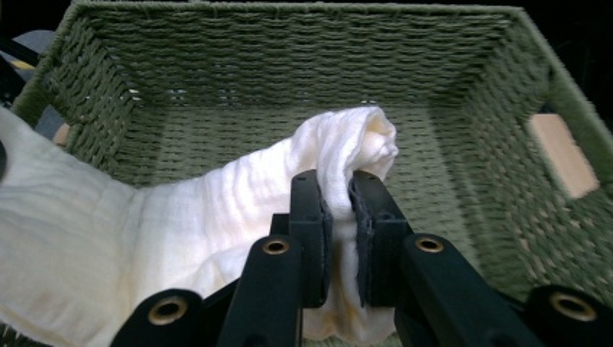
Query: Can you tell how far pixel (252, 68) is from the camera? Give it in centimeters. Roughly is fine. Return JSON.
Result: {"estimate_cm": 31}
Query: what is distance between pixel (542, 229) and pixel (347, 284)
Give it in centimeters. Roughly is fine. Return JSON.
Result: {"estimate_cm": 25}
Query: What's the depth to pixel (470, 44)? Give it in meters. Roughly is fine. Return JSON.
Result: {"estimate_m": 0.30}
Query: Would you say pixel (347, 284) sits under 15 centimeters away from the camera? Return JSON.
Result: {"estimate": true}
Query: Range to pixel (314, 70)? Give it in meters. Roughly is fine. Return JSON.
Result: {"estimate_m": 0.32}
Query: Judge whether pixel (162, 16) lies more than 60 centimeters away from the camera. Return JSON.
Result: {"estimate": false}
